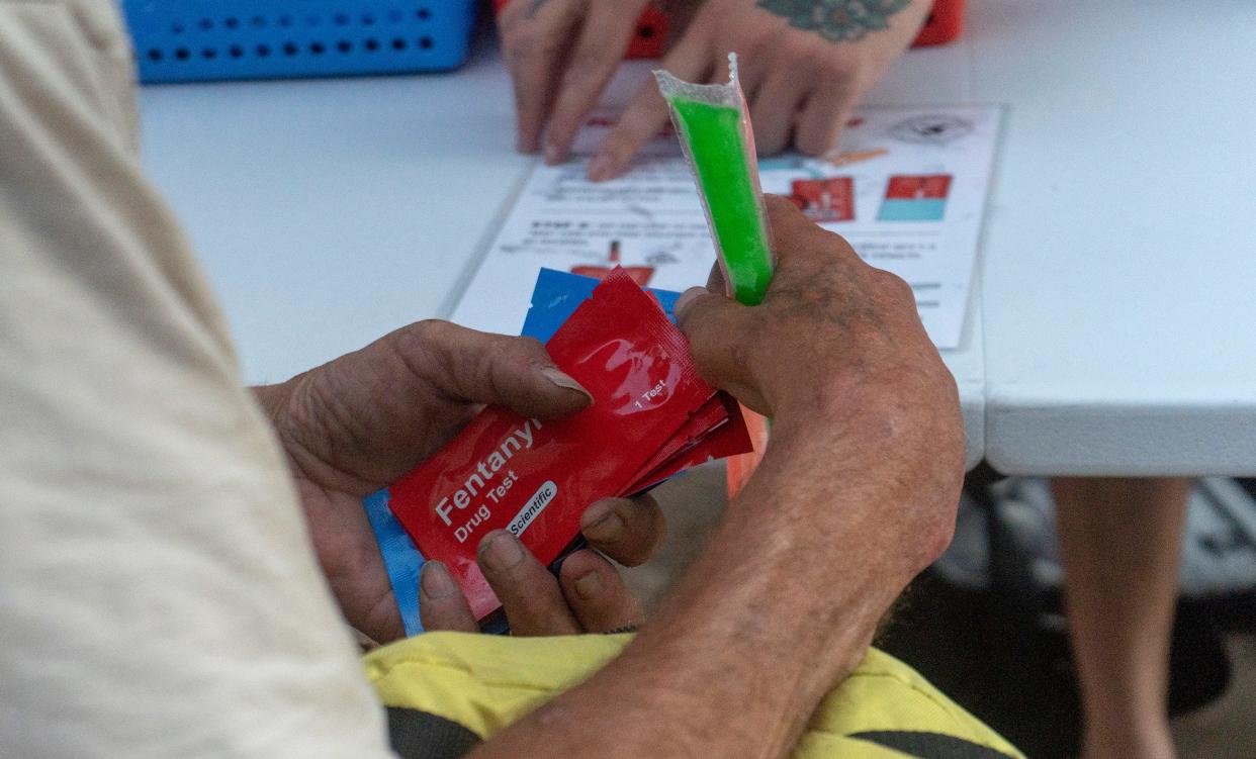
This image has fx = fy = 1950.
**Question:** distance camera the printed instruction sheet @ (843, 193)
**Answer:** ~32.8 inches

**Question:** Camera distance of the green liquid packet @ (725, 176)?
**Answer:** ~22.9 inches

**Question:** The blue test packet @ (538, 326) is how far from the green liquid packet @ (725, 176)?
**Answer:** ~4.3 inches

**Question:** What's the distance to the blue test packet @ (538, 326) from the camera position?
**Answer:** ~26.1 inches

